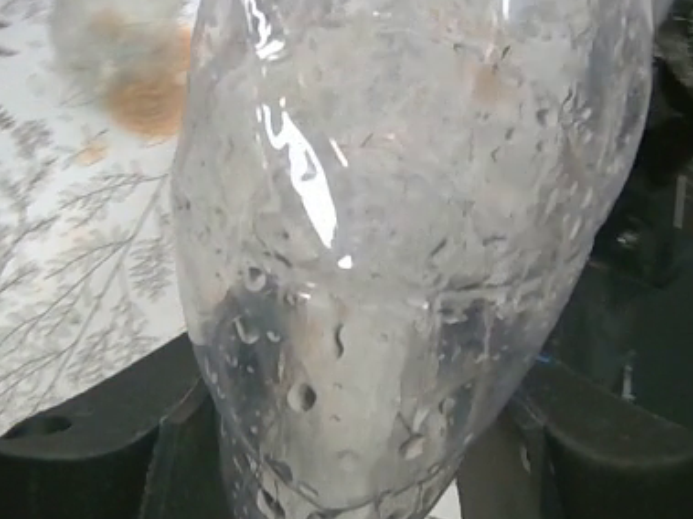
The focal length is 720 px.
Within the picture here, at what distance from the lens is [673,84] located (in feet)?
1.34

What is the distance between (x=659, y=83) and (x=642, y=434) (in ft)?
1.31

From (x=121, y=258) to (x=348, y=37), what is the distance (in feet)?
0.97

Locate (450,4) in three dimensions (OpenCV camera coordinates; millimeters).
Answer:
(10, -24, 65)

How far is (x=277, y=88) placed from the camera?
0.07m

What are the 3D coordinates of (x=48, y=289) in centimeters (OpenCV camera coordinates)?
(-13.3, 1.3, 32.5)

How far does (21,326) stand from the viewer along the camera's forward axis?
31.5 cm

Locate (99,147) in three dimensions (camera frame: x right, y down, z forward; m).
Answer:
(-0.124, -0.057, 0.361)

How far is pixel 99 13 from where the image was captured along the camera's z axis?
32.4 cm

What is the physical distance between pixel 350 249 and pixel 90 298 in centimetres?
28.8

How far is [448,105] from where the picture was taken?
6.5 cm

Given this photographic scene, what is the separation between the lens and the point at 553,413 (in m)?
0.08

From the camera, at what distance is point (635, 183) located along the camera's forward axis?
0.46m

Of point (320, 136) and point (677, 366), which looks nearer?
point (320, 136)

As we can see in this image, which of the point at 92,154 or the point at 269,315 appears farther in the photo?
the point at 92,154

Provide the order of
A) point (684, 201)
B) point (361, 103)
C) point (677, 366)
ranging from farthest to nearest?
point (684, 201) → point (677, 366) → point (361, 103)

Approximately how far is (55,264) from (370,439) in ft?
0.97

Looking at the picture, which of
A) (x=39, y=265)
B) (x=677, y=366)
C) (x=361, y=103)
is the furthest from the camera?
(x=677, y=366)

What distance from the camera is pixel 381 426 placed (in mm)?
69

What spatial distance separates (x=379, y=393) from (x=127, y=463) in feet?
0.08

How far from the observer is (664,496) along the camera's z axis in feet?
0.14
